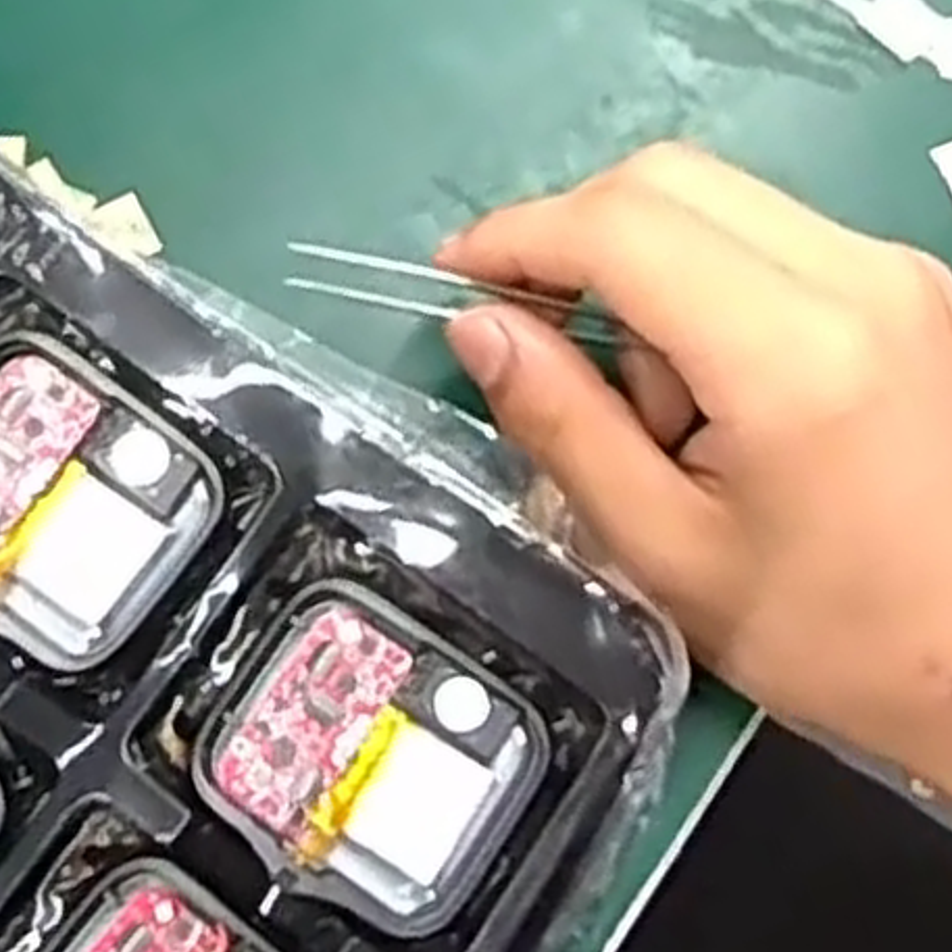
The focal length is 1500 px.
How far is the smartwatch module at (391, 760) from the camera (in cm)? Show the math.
Endpoints: (236, 687), (494, 862)
Actual size ≈ 4.3 cm
Size in the image = √((494 - 236)² + (862 - 687)²) = 312 px
Depth = focal length · actual size / size in the image = 1500 · 4.3 / 312 = 20.7 cm
